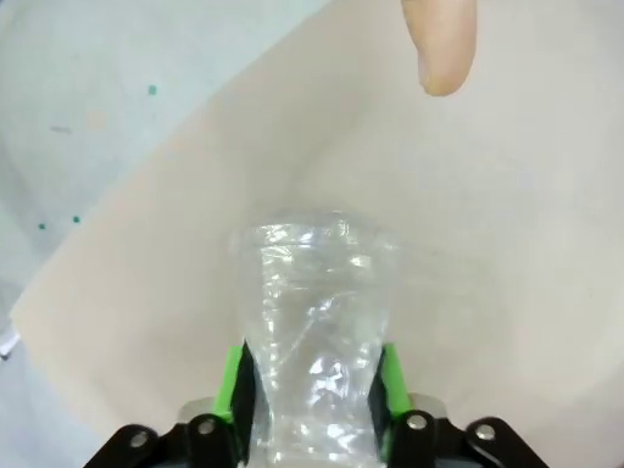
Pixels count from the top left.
> Distance to pixel 23,178 exceeds distance to pixel 226,233 by how much? A rough figure will do. Write numbers in words.
Nine hundred sixty-three millimetres
> How far away from the viewer does pixel 173,290 sit? A rough figure will do. Write numbers in words.
One hundred eighty-nine millimetres
> Distance from pixel 216,50 to pixel 173,290? A rough figure will do. Write numbers in words.
Nine hundred fifty-four millimetres
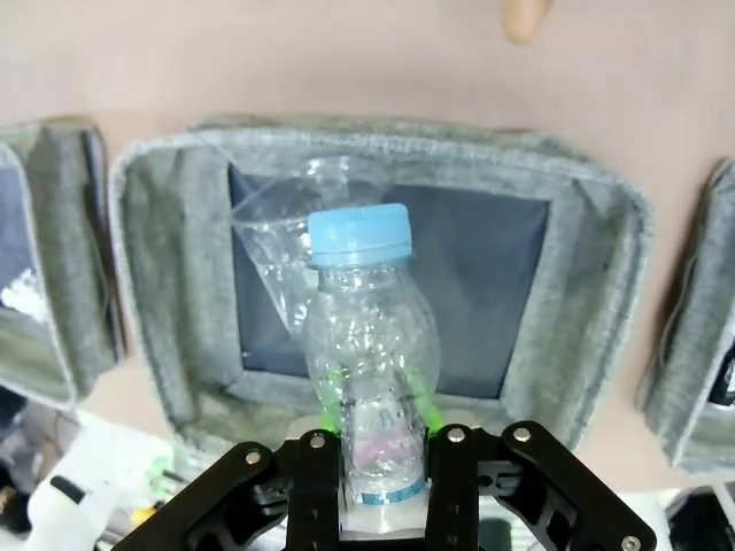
> How far away from the viewer does pixel 107,503 sit? A rough figure will do. Write numbers in words.
Four hundred sixty-six millimetres
> Distance from the bottle at 368,343 to pixel 594,47? A rough figure will do. Write numbers in words.
Two hundred thirty-eight millimetres
